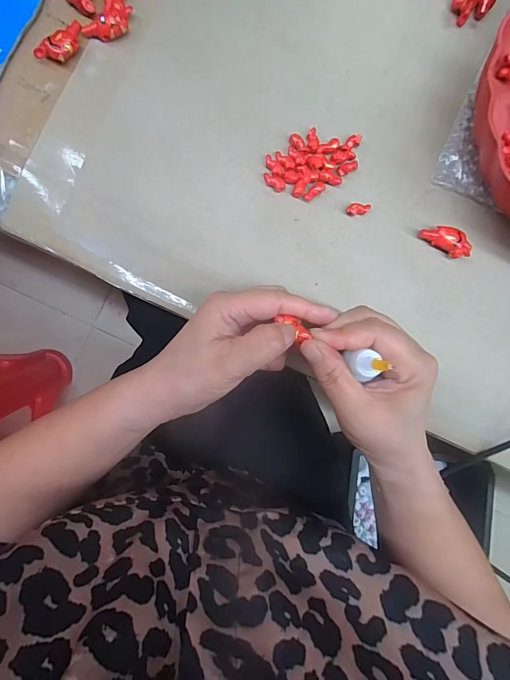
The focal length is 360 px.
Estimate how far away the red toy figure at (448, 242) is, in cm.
28.0
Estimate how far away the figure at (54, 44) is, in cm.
26.4
